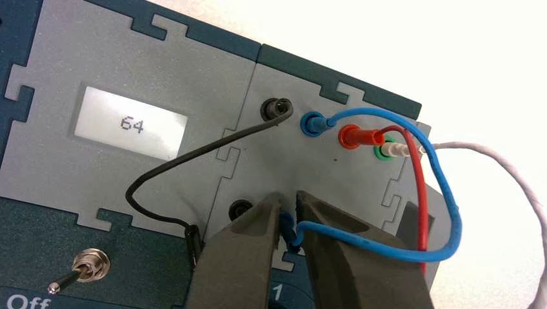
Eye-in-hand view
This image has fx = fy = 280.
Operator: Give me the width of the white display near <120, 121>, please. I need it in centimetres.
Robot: I'd estimate 2.5 centimetres.
